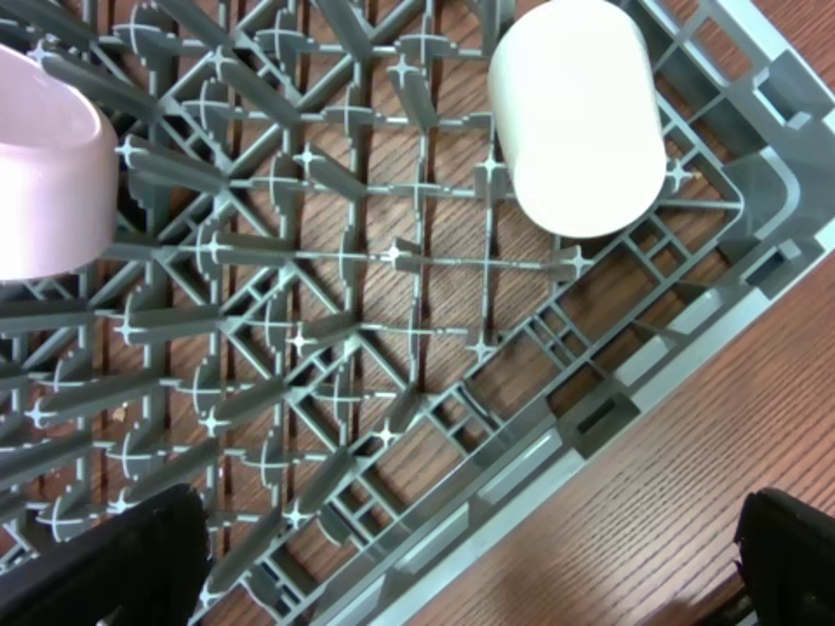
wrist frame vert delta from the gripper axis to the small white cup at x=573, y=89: Up 5.9 cm
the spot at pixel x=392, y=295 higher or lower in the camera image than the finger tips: Higher
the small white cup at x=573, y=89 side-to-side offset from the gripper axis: Right 3.6 cm
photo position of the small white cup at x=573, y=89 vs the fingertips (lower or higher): Higher
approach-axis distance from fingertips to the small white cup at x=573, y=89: 15.2 cm
